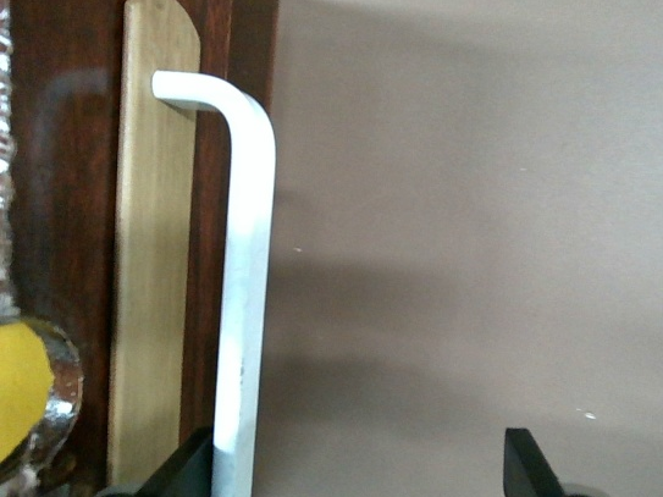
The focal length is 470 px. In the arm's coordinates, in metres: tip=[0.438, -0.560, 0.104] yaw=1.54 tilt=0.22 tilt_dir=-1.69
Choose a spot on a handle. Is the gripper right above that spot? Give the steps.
Handle: at (186, 90)
Spot straight below the gripper: (419, 366)
Gap right in the image ~ -0.040 m
Gap up in the image ~ 0.117 m
Image right, in the arm's axes = (cos(yaw), sin(yaw)) = (cos(1.54), sin(1.54)) = (0.031, 1.000)
Image up, in the arm's axes = (-sin(yaw), cos(yaw)) = (-1.000, 0.031)
Move = gap right * image right + gap up * image up = -0.040 * (0.031, 1.000) + 0.117 * (-1.000, 0.031) = (-0.118, -0.036) m
Target = tip + move = (0.438, -0.560) + (-0.118, -0.036) = (0.320, -0.596) m
Distance to move = sqrt((-0.118)**2 + (-0.036)**2) = 0.123 m
Lined up (within 0.02 m)? 0.123 >= 0.02, so no
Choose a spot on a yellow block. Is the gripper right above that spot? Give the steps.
Yellow block: at (26, 373)
Spot straight below the gripper: (419, 366)
Gap right in the image ~ -0.063 m
Gap up in the image ~ 0.044 m
Image right, in the arm's axes = (cos(yaw), sin(yaw)) = (cos(1.54), sin(1.54)) = (0.031, 1.000)
Image up, in the arm's axes = (-sin(yaw), cos(yaw)) = (-1.000, 0.031)
Move = gap right * image right + gap up * image up = -0.063 * (0.031, 1.000) + 0.044 * (-1.000, 0.031) = (-0.046, -0.062) m
Target = tip + move = (0.438, -0.560) + (-0.046, -0.062) = (0.392, -0.622) m
Distance to move = sqrt((-0.046)**2 + (-0.062)**2) = 0.077 m
Lined up (within 0.02 m)? 0.077 >= 0.02, so no
